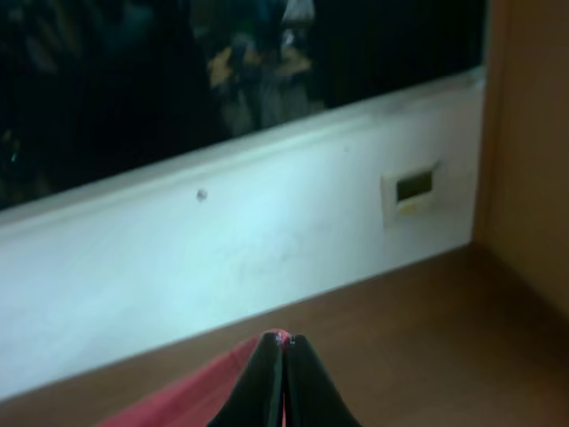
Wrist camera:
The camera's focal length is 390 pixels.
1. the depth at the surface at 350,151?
71.7 centimeters
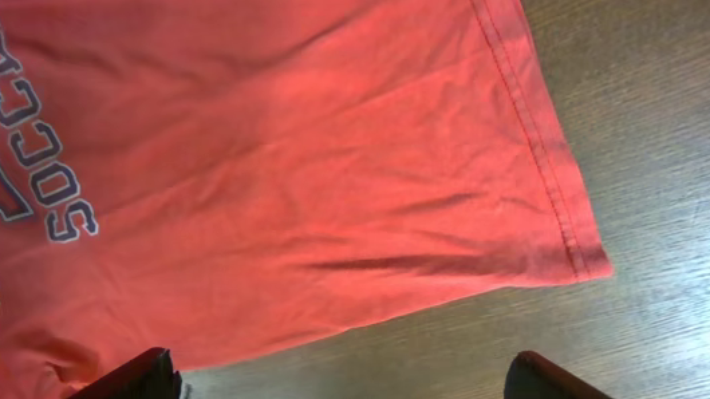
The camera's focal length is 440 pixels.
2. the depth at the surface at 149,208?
32.3 centimeters
